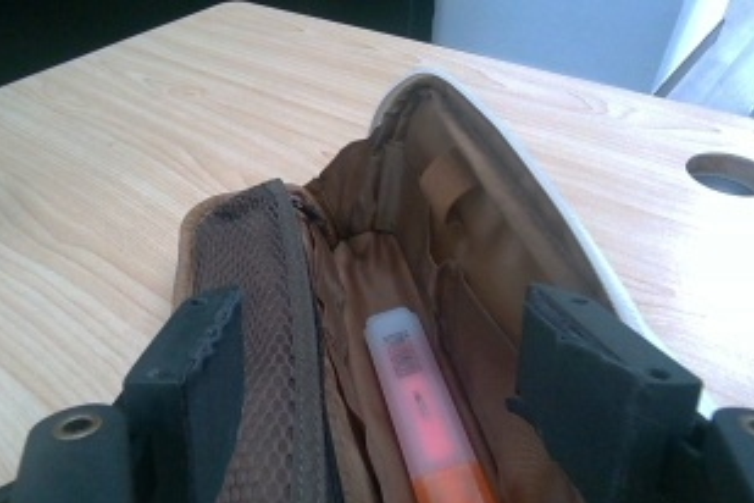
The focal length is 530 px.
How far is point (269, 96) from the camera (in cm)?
44.1
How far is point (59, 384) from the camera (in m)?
0.240
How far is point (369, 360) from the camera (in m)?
0.236
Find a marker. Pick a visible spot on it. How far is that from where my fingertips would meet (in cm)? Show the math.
Where the fingertips would meet: at (377, 323), depth ≈ 11.2 cm
Marker: at (435, 445), depth ≈ 19.5 cm
Forward = object depth − fingertip depth = 19.5 − 11.2 = 8.3 cm
Right of the fingertips ≈ 2.8 cm
Down from the fingertips ≈ 5.0 cm
Straight-line distance = √(forward² + right² + down²) = √(8.3² + 2.8² + 5.0²) = 10.1 cm
